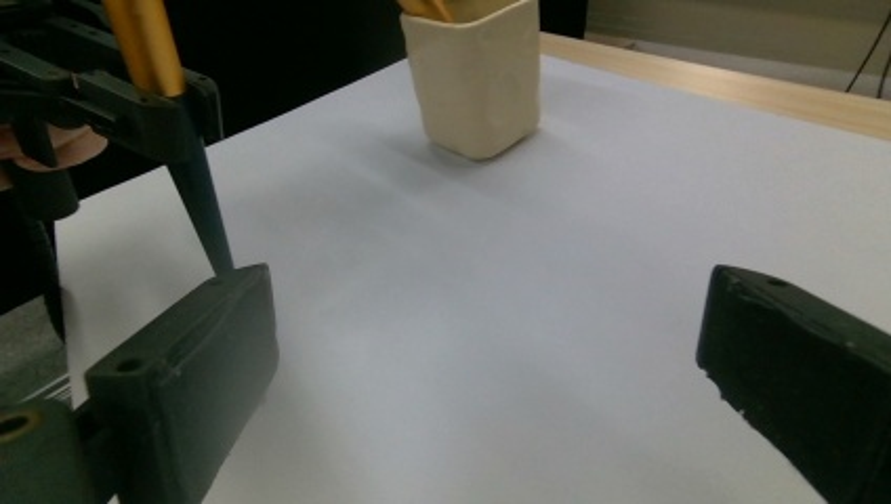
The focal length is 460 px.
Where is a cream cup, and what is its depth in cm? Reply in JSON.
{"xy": [475, 80], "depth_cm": 31.8}
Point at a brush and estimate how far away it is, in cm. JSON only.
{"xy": [202, 204], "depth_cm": 19.6}
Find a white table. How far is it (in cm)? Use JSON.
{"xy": [505, 305], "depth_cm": 25.9}
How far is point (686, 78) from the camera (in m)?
0.447
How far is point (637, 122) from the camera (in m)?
0.373
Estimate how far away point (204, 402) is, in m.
0.065
